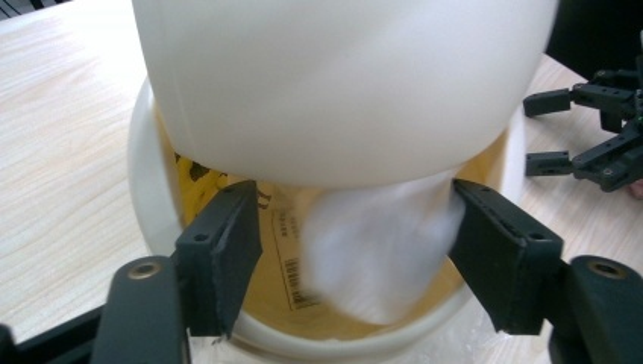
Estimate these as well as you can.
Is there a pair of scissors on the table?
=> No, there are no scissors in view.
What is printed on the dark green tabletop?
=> The tabletop isn't dark green; it is a pale, light wood-grain surface.
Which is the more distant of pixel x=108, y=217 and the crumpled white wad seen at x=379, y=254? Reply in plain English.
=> Depth comparison of pixel x=108, y=217 and the crumpled white wad seen at x=379, y=254: the farther is pixel x=108, y=217.
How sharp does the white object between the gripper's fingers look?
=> Blurry, as if moving
